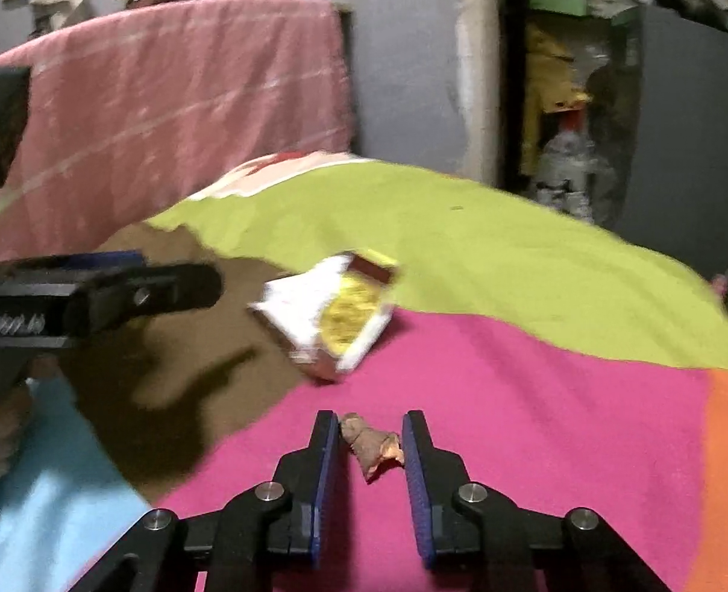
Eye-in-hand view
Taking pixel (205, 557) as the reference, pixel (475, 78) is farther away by 20 in.
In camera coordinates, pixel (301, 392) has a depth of 6 in.
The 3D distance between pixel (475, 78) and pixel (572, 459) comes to 25 in.
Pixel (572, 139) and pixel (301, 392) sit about 60 in from each other.
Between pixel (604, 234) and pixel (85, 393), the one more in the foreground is pixel (85, 393).
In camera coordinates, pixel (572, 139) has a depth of 48 in.
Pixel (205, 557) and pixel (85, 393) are 6 in apart.
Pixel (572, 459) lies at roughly 4 in from the camera.
